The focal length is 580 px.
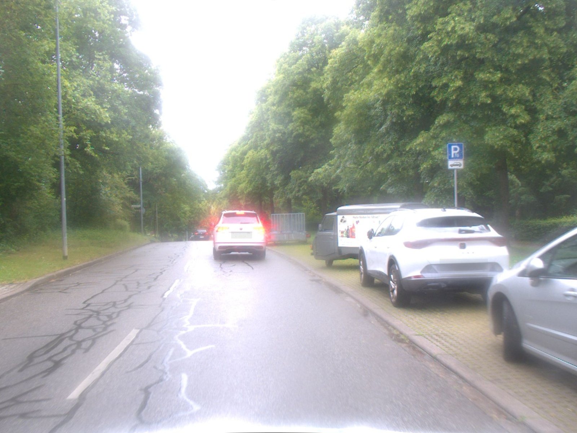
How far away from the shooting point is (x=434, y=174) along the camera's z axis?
17517 mm

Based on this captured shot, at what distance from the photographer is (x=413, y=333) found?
7510mm

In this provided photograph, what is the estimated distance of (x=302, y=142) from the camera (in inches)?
1660

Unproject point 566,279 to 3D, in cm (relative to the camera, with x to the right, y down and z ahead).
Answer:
(239, 51, 509)

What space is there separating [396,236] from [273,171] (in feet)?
126

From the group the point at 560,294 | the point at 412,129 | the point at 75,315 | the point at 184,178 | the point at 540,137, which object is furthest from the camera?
the point at 184,178

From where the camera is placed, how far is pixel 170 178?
68.9 m

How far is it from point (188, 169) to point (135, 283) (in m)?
53.8

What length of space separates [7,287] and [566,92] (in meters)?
15.3

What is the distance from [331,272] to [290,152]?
90.2ft

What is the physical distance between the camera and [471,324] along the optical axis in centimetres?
782

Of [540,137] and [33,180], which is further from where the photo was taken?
[33,180]

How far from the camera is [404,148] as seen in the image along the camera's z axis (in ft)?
60.6

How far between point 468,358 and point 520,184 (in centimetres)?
3027

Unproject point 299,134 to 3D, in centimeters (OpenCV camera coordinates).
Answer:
(75, -547, 4067)

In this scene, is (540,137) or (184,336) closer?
(184,336)

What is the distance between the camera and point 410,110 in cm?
1758

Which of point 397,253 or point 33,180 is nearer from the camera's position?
point 397,253

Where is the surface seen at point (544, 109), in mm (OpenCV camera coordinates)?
(7120, -2851, 16419)

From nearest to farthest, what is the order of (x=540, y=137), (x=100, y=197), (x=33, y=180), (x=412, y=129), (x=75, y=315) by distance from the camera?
(x=75, y=315) → (x=540, y=137) → (x=33, y=180) → (x=412, y=129) → (x=100, y=197)

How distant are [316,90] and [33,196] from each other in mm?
24646

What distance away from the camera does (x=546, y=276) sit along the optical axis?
17.5ft

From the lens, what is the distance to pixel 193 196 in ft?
242
